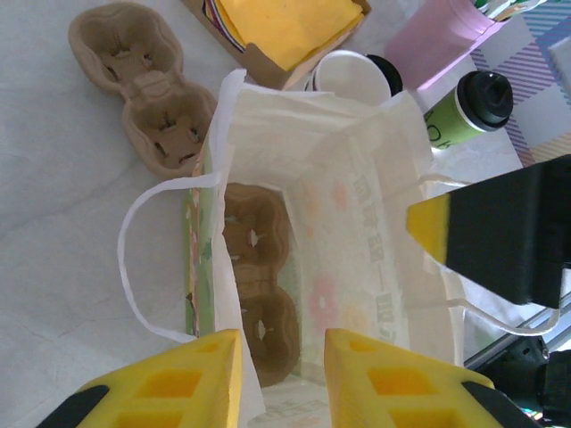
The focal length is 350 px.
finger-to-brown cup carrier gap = 11 inches
